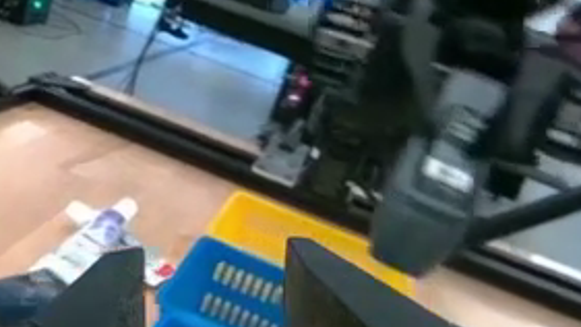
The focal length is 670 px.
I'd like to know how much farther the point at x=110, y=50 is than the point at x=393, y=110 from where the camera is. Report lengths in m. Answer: 4.548 m
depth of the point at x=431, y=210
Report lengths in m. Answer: 0.350 m
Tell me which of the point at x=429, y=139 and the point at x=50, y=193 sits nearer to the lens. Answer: The point at x=429, y=139
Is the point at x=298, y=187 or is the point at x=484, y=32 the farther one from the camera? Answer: The point at x=298, y=187
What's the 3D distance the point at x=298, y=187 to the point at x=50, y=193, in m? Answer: 0.298 m
